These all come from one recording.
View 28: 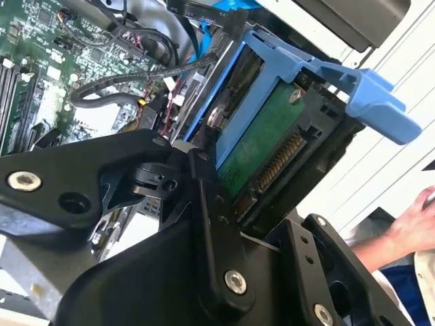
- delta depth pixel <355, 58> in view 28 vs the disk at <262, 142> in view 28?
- 2 inches.
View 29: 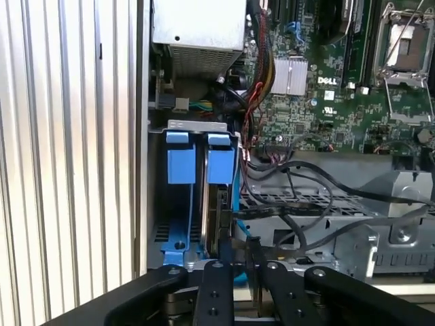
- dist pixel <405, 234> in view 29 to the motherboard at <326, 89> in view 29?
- 8 inches.
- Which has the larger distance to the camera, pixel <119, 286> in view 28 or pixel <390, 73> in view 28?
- Pixel <390, 73> in view 28.
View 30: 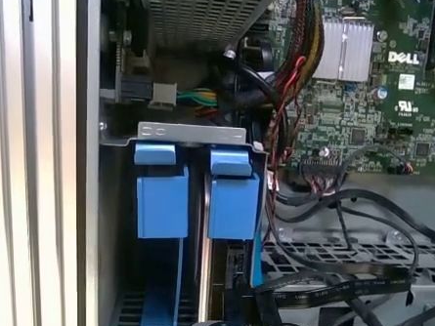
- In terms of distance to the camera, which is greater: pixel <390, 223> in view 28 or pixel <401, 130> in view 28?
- Pixel <390, 223> in view 28.
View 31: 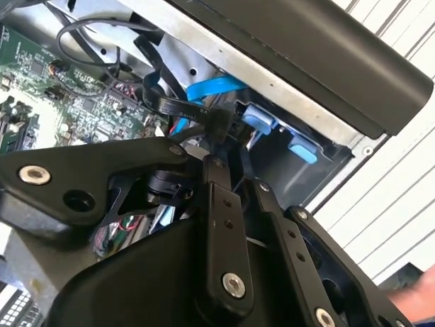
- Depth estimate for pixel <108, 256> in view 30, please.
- 8 inches.
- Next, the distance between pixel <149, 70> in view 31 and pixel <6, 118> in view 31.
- 6 inches.
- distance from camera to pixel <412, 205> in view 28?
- 22 inches.
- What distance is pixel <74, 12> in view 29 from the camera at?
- 12 inches.
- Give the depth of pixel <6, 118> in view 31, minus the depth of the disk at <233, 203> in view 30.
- 5 inches.
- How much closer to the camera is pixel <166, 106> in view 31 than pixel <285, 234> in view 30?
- 8 inches.
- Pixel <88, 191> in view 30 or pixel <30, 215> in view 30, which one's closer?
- Pixel <88, 191> in view 30.
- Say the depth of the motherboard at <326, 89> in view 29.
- 14 inches.
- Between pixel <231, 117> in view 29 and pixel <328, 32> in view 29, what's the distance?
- 5 inches.
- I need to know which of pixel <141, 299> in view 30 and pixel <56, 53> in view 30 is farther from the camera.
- Pixel <56, 53> in view 30.
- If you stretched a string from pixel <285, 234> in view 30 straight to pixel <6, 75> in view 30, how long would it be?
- 10 inches.
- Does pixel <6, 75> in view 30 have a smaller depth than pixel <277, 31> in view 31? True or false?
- False.
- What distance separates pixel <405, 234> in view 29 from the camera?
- 12 inches.
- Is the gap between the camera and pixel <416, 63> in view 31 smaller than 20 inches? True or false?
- True.
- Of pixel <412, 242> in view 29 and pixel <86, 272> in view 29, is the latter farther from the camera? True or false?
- True.
